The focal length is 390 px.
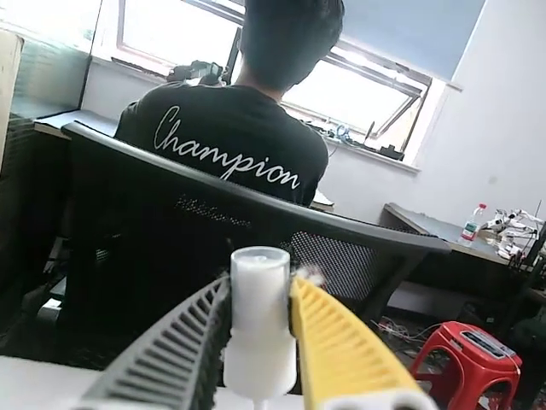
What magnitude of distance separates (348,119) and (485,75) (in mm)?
790

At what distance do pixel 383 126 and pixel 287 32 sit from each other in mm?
1656

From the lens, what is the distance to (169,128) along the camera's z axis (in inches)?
24.12

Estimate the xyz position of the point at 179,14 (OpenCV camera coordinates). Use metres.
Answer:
(-0.413, -0.880, 1.814)

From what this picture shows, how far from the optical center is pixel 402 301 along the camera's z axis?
2.008 meters

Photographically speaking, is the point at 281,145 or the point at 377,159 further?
the point at 377,159

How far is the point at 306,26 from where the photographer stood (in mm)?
597

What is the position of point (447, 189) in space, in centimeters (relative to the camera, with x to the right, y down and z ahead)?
(105.5, -7.6, 227.2)

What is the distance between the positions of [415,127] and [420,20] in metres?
0.540

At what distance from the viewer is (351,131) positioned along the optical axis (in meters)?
2.121

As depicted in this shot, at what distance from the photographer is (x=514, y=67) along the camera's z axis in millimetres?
2131

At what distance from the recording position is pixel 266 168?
2.066ft

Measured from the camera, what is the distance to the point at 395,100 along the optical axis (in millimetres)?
2106

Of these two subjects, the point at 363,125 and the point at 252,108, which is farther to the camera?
the point at 363,125

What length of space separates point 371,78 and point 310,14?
156.0 centimetres

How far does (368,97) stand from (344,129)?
0.697ft

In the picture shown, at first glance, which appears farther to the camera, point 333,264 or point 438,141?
point 438,141

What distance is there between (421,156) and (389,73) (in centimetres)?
49.9

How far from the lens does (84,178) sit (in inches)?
16.82

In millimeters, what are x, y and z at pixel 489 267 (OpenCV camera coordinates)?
(1134, 336, 1982)

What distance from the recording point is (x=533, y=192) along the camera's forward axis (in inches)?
92.82
